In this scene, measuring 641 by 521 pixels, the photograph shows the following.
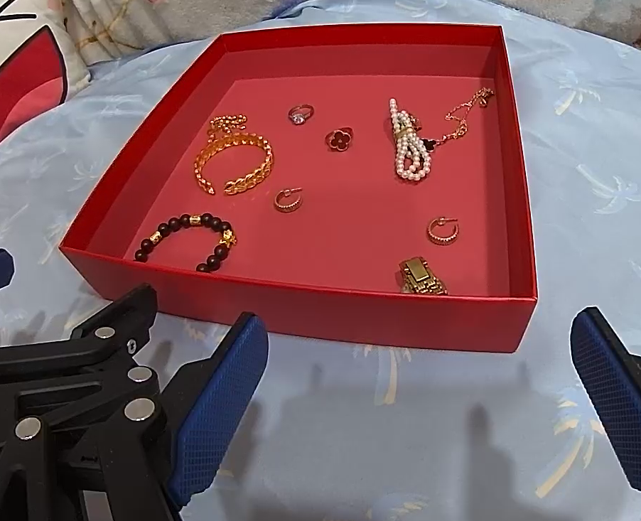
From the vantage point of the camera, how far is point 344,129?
0.989ft

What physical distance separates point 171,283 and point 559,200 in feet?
0.74

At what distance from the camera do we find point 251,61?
362 mm

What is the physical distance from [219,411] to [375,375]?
0.12 metres

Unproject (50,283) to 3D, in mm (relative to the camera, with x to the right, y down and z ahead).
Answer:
(-194, 23, 270)

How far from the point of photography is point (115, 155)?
0.37 meters

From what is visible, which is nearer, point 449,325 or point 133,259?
point 449,325

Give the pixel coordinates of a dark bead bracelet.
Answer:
(187,239)

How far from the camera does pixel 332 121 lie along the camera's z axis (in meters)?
0.32

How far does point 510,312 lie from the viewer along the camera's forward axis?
0.16m

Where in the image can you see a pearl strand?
(409, 150)

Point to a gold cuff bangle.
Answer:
(234, 163)

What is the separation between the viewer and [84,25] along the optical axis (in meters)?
0.52

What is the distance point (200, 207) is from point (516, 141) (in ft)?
0.66

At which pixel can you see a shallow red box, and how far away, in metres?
(303, 318), 0.197 metres

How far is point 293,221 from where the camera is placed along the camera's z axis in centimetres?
26.4

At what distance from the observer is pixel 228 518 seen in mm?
158

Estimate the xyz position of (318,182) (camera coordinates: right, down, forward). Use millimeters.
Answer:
(-2, -50, 280)

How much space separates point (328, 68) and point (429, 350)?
0.846 ft

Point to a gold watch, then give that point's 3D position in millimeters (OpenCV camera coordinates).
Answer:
(421, 277), at (48, 8, 207)

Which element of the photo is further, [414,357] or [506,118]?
[506,118]

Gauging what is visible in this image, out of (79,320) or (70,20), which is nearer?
(79,320)
